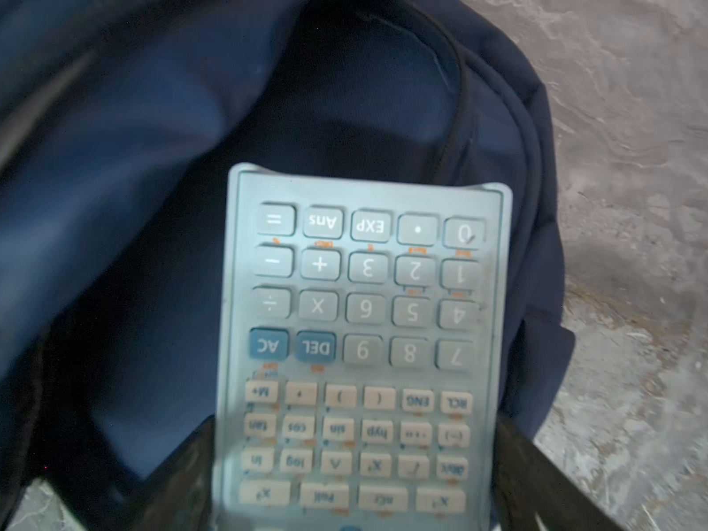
Q1. Compared with the point at (598, 152), is the point at (225, 271) closer to the camera?
A1. Yes.

Q2. Which sits further from the lens, the grey calculator at (359, 299) or the point at (595, 170)?
A2. The point at (595, 170).

Q3. Depth check: is the point at (635, 51) in front of the point at (439, 253) from the camera's point of view?
A3. No.

Q4. please estimate depth for the point at (234, 258)
Measure in cm.
A4. Roughly 8.9 cm.

Q5. How far is the point at (700, 148) from where the picture was taken (cm)?
A5. Roughly 18.5 cm.

